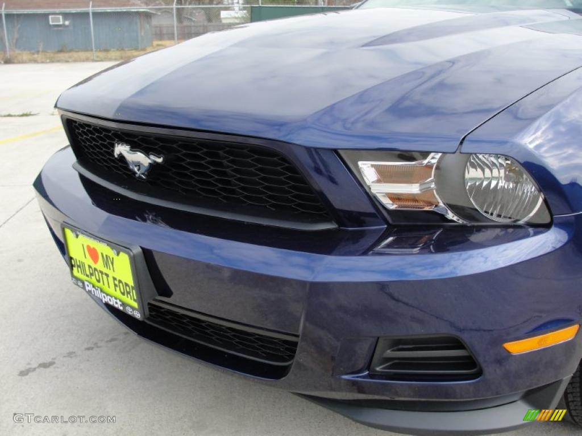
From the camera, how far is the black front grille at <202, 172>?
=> 83.5 in.
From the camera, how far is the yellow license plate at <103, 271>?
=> 86.3 in.
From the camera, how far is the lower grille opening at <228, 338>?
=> 83.2 in.
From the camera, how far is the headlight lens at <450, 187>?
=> 73.5 in.
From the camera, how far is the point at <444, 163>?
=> 73.2 in.
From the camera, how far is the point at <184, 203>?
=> 84.0 in.
